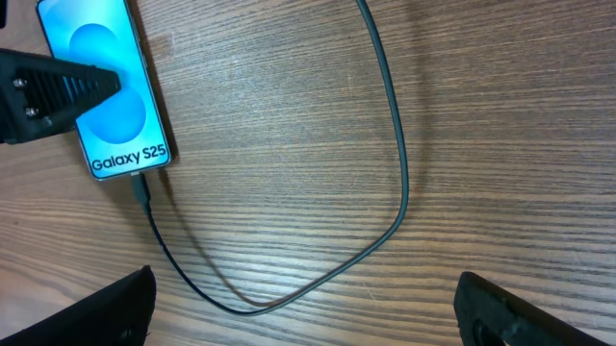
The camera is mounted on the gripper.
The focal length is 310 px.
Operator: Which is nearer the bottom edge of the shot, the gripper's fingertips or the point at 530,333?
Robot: The point at 530,333 is nearer the bottom of the shot than the gripper's fingertips.
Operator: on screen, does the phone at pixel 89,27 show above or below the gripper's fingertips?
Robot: In the photo, the phone at pixel 89,27 is above the gripper's fingertips.
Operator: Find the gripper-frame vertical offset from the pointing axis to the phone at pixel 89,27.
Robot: The gripper should go 2.9 inches up.
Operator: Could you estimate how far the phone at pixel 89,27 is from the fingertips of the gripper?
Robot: Around 10.8 inches to the phone at pixel 89,27.
